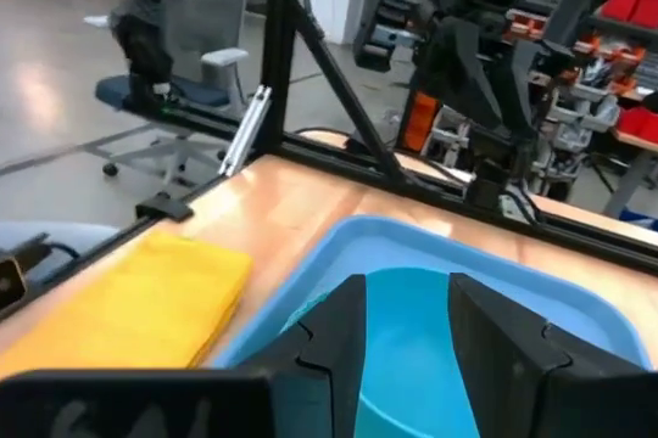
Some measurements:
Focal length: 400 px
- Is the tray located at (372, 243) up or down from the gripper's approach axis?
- down
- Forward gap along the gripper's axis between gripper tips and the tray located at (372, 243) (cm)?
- 35 cm
